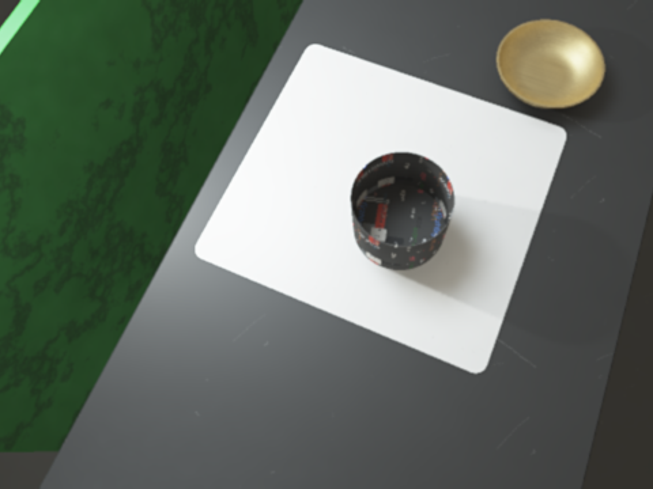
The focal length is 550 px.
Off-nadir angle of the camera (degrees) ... 21 degrees
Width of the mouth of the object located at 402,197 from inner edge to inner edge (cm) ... 12.0 cm
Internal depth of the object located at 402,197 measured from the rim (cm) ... 8.6 cm
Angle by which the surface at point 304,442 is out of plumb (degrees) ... 90 degrees
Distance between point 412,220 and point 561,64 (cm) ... 33.2 cm
